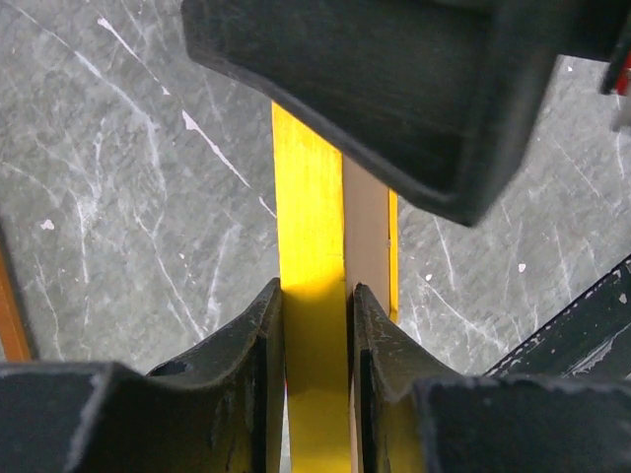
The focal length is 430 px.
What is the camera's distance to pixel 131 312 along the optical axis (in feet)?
1.511

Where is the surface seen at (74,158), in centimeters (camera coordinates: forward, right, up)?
(43.8, -24.0, 7.8)

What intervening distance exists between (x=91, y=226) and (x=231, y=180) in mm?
150

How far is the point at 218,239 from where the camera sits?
452mm

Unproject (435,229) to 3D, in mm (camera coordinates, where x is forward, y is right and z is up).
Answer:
(455, 130, 8)

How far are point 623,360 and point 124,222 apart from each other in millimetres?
582

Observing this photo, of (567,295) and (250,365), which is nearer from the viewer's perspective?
(250,365)

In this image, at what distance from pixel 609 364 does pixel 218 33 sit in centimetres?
56.7

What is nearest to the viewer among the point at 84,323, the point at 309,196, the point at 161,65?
the point at 309,196

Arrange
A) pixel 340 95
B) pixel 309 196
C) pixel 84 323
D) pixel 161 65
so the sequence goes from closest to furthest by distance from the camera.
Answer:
pixel 340 95 → pixel 309 196 → pixel 161 65 → pixel 84 323

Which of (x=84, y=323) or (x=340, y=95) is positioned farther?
(x=84, y=323)

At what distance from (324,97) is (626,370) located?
574mm

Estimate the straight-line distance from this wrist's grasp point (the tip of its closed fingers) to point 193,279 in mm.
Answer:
335

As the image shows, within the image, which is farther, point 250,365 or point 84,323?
point 84,323

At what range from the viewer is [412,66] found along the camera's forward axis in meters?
0.067

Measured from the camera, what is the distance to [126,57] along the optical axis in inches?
16.74

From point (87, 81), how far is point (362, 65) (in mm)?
442

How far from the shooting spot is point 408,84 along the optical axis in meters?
0.068

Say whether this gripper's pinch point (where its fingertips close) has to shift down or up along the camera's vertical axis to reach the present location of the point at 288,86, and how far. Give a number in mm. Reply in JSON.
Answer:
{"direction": "up", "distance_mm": 46}

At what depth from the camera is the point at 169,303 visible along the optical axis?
1.509 feet

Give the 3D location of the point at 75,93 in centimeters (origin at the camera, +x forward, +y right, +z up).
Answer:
(42.9, -23.4, 14.0)

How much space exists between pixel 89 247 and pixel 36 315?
0.304 feet

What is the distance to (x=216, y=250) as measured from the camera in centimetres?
45.3

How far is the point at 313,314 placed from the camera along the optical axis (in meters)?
0.124

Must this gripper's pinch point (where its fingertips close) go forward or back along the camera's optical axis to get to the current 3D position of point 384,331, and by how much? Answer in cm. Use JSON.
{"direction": "back", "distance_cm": 5.3}

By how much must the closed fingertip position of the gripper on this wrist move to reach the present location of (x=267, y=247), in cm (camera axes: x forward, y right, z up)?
(30.5, -5.3, 0.6)

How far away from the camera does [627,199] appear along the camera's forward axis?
45.5cm
